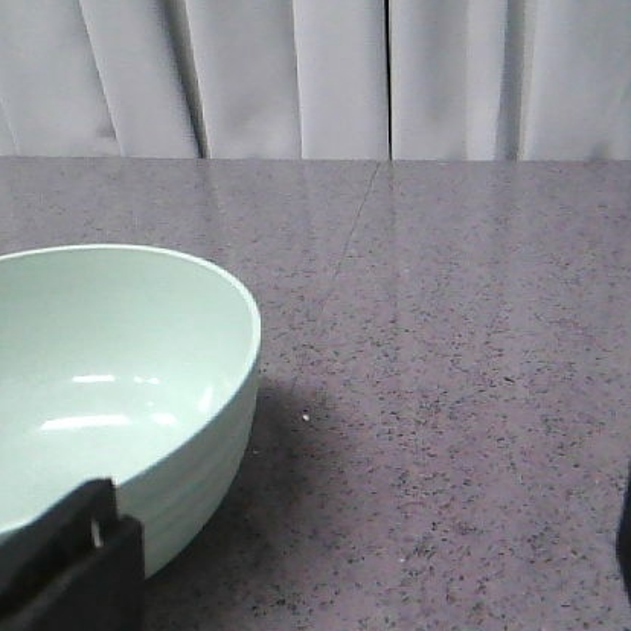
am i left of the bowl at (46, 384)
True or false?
false
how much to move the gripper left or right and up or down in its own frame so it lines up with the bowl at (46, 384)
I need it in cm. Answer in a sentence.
Move the gripper 16.7 cm to the left and 9.7 cm down.
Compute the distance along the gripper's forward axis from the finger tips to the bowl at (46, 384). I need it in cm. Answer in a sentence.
The forward offset of the bowl at (46, 384) from the gripper's fingertips along the gripper's axis is 25.4 cm.
